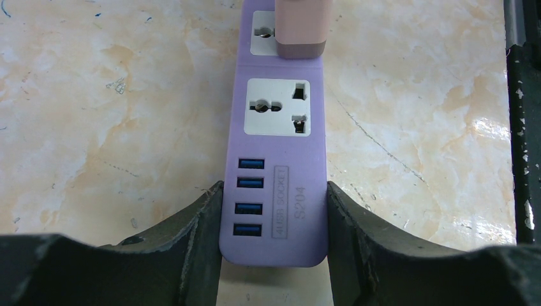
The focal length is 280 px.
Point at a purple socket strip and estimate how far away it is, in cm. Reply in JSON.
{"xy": [273, 227], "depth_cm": 12.3}
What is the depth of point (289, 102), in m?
0.145
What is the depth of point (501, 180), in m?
0.182
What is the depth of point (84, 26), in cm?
18.7
